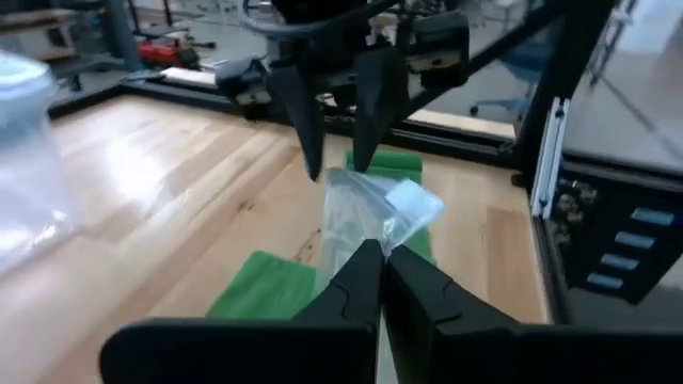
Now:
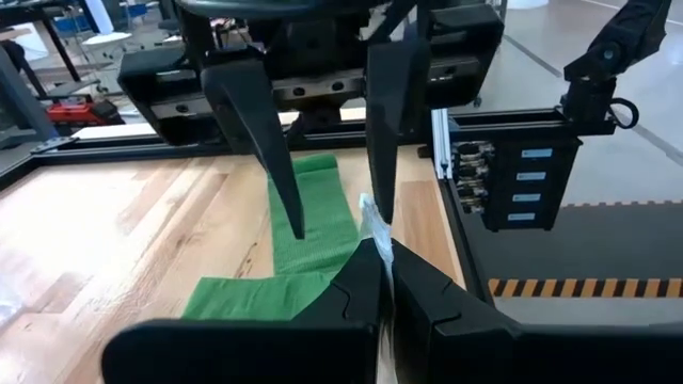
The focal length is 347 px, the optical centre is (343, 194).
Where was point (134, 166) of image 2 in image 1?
[210, 116]
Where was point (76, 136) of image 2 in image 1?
[163, 73]
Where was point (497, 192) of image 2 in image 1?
[585, 246]
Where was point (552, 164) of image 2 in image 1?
[665, 234]
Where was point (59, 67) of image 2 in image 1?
[157, 9]
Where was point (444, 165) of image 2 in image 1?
[542, 202]
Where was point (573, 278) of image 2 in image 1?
hidden
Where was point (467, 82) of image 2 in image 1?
moved
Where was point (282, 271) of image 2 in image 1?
hidden
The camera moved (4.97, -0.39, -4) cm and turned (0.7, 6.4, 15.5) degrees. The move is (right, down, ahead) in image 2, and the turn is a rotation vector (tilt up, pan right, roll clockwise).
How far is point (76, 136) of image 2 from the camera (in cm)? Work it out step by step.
Match in image 1: (163, 73)
Lens distortion: small
Corrected for the turn = (163, 73) rotated by (-0.7, -6.4, -15.5) degrees = (84, 131)
Shift in x = 84 - 76 = 8 px, too small to triangulate
Depth by eye: about 73.2 cm
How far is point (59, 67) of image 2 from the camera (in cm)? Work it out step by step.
Match in image 1: (157, 9)
Lens distortion: small
Corrected for the turn = (157, 9) rotated by (-0.7, -6.4, -15.5) degrees = (59, 66)
Shift in y = 66 - 67 = -1 px, too small to triangulate
Depth by eye: about 354.0 cm
